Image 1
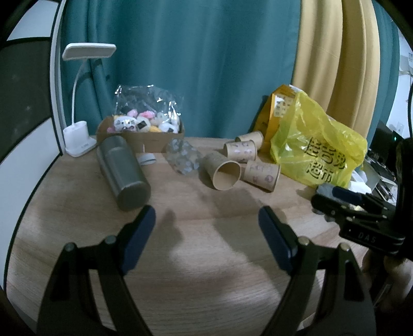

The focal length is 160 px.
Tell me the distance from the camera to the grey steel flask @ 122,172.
24.6 cm
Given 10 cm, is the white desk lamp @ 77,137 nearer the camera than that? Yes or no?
no
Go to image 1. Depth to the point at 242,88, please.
47.6 cm
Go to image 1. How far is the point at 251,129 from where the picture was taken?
59.2 cm
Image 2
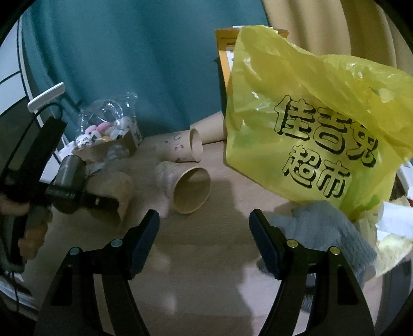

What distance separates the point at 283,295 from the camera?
4.1 cm
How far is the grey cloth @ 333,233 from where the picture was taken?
11.1 cm
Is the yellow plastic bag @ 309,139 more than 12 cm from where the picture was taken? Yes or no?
yes
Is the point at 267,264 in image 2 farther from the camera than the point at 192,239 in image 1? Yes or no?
no
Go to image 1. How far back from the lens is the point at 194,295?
16.8 cm
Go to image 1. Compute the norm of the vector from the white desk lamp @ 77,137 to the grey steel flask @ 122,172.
29.5 cm
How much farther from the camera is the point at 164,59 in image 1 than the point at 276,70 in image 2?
22.3 cm
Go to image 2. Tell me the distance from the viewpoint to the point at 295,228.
13.5 cm
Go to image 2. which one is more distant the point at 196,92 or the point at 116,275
the point at 196,92
